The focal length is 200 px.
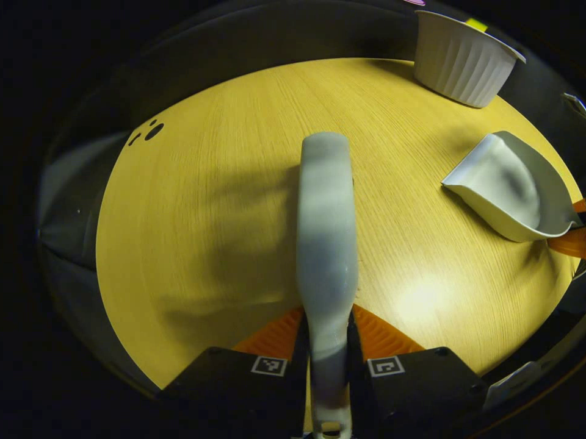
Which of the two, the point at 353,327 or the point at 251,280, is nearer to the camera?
the point at 353,327

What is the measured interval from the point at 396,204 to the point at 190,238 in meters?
0.20

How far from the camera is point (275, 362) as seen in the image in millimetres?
66

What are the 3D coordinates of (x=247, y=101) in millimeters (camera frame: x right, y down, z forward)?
(-79, -204, 244)

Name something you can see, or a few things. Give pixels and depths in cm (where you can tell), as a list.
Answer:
- dustpan [508,186]
- yellow wooden desktop [209,231]: 17.6 cm
- small white broom [325,231]: 11.2 cm

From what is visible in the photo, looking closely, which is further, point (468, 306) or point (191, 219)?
point (191, 219)

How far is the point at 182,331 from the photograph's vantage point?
0.486 feet

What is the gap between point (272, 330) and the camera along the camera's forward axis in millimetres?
102

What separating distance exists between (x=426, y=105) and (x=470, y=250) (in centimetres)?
22.5

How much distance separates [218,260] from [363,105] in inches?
9.98

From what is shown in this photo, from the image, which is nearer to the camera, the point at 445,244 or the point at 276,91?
the point at 445,244

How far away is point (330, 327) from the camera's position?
0.10 m

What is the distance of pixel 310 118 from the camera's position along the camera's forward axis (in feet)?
0.65

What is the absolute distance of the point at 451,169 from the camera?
14.3 centimetres

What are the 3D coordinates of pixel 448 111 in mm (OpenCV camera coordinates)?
(208, -178, 166)

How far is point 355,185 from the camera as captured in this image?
159 mm

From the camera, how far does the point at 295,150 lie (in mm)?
186

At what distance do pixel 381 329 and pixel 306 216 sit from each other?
3.73 inches
